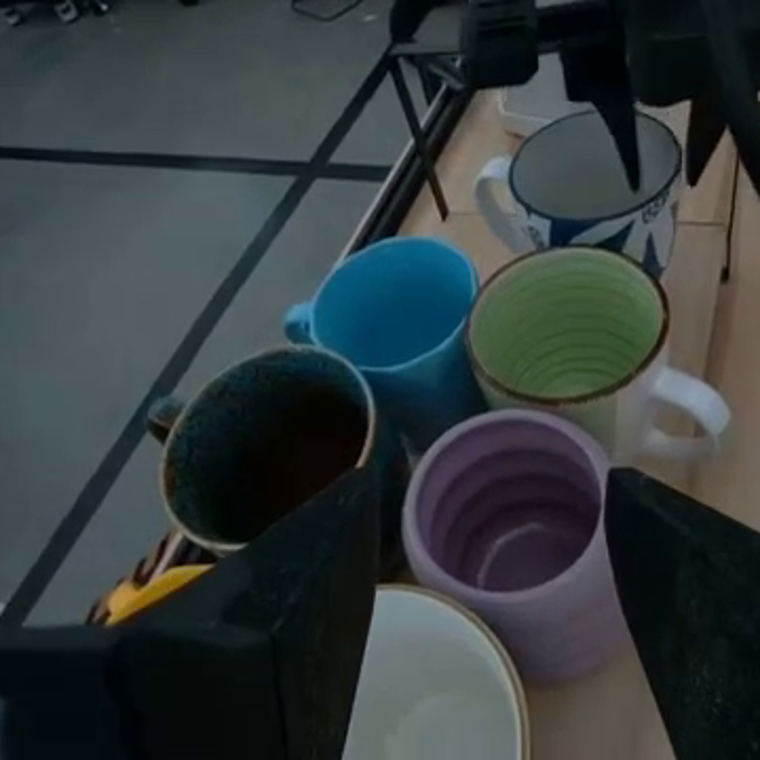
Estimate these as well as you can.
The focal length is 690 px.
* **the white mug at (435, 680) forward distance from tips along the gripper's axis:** 8.0 centimeters
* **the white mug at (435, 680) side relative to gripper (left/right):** left
